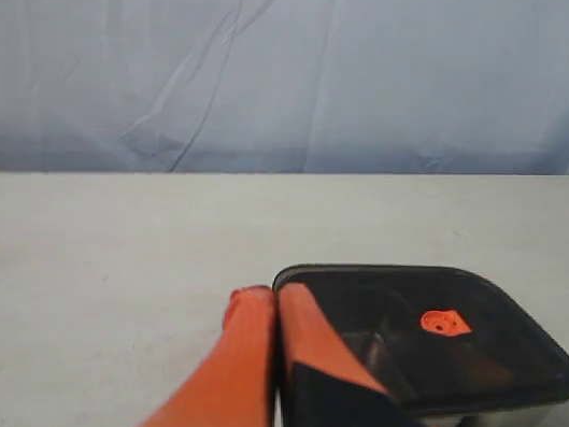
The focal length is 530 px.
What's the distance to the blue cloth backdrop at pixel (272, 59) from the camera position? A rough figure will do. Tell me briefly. 72 cm, roughly.
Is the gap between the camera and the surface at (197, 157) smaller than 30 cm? No
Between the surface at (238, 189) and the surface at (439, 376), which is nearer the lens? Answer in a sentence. Pretty sure it's the surface at (439, 376).
